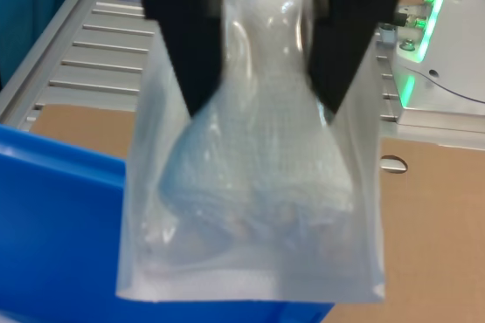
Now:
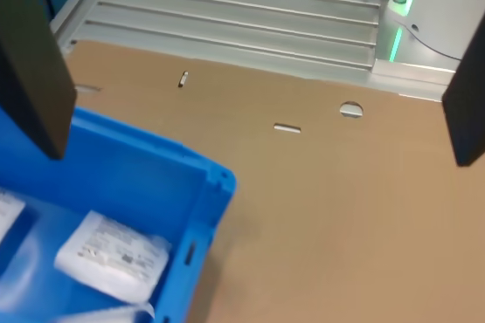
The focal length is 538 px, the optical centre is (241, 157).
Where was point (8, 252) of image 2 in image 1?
out of view
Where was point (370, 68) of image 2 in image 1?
[396, 119]
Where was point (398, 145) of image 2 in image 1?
[461, 200]
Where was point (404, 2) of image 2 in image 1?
[413, 49]
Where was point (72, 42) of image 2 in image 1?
[37, 108]
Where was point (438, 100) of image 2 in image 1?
[480, 149]
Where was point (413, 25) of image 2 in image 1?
[432, 71]
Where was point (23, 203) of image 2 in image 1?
out of view
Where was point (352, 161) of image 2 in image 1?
[418, 224]
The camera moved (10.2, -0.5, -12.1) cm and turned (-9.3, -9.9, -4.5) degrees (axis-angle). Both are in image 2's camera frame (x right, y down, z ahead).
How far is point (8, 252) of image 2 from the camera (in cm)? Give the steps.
In image 1: out of view, so can't triangulate
Depth ≈ 41.6 cm
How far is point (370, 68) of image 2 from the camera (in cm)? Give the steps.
In image 1: (396, 119)
Lens distortion: small
With the camera's turn undone = (396, 119) rotated by (9.3, 9.9, 4.5) degrees = (515, 41)
Shift in x = 515 - 370 = 145 px
Pixels from centre = 515 - 241 = 274 px
Depth = (focal length * move right - pixels from centre * move ahead) / shift = (538 * 10.2 - 274 * (-12.1)) / 145 = (5487.6 - (-3315.4)) / 145 = 8803 / 145 = 60.7 cm
